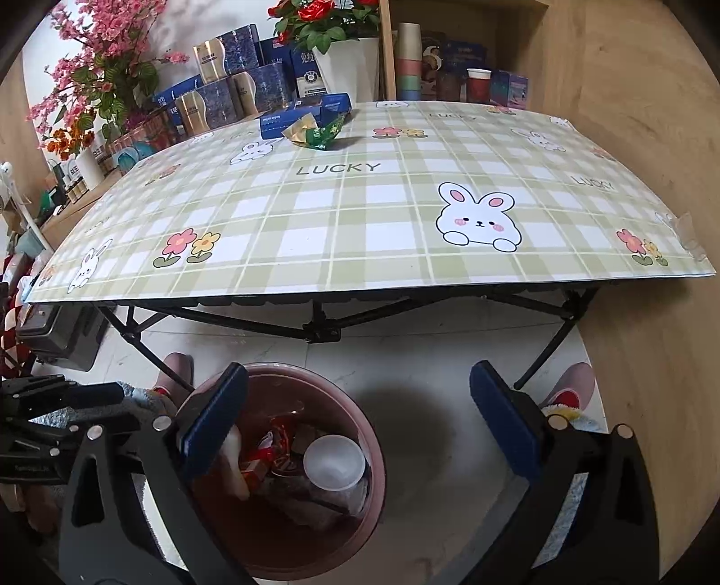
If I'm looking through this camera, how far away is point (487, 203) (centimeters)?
22.4 cm
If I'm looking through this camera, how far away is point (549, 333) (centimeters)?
64.8 cm
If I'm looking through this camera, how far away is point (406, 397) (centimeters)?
60.3 cm
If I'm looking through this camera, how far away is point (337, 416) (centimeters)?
32.4 cm
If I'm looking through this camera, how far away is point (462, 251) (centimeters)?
18.6 cm
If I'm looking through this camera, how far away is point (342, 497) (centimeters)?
33.8 cm
